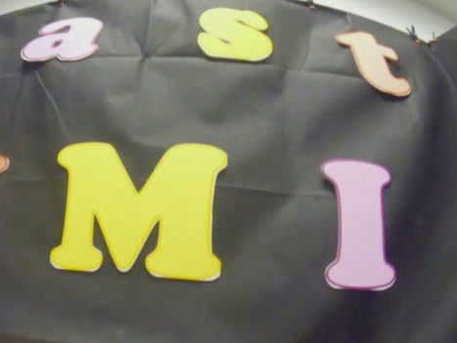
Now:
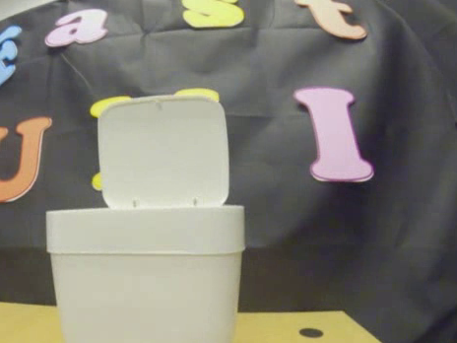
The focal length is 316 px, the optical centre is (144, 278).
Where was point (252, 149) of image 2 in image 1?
[259, 237]
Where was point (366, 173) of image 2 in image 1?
[387, 280]
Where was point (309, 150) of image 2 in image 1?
[329, 245]
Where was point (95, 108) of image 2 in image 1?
[65, 154]
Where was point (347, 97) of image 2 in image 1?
[383, 176]
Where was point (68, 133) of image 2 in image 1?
[28, 183]
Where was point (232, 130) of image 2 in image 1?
[238, 207]
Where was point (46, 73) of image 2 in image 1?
[14, 95]
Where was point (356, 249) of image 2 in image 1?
out of view
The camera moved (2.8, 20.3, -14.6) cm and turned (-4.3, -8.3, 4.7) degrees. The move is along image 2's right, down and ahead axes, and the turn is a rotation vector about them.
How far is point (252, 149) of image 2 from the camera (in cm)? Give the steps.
In image 1: (259, 237)
Lens distortion: too large to triangulate
Depth: about 68.1 cm
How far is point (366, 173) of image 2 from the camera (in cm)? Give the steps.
In image 1: (387, 280)
Lens distortion: too large to triangulate
Depth: about 56.5 cm
